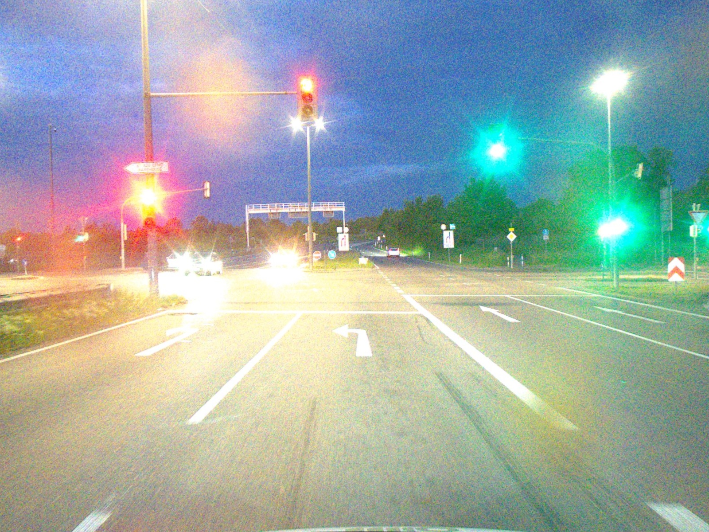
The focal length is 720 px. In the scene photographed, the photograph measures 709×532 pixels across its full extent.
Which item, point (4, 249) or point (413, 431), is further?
point (4, 249)

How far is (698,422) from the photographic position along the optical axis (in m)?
6.81

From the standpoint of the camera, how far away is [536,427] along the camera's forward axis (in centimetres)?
669

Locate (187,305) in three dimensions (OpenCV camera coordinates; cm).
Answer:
(-508, 116, 2184)

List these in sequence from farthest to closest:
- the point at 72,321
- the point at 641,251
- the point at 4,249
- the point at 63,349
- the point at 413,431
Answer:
the point at 4,249 → the point at 641,251 → the point at 72,321 → the point at 63,349 → the point at 413,431

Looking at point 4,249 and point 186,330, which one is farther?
point 4,249

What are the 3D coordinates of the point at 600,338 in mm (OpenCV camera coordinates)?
(4781, 1330, 13829)

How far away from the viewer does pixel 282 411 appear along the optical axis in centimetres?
730

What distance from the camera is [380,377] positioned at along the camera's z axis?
9.33 metres

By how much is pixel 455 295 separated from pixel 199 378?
60.3ft

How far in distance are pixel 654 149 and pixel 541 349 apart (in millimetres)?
64379

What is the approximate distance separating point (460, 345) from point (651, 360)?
314cm

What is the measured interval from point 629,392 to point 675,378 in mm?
1353

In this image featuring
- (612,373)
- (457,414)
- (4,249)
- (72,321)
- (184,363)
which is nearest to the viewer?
(457,414)

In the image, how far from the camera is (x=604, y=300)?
950 inches

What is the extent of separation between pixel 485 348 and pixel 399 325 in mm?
4061

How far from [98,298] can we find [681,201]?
2472 inches

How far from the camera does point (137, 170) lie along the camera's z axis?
2237 centimetres

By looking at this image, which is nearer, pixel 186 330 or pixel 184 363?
pixel 184 363

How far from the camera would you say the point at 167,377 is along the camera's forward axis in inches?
366

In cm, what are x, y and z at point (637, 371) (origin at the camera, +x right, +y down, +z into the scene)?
(390, 138, 980)

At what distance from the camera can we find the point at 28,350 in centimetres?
1183

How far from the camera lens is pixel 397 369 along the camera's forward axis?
9.92 m
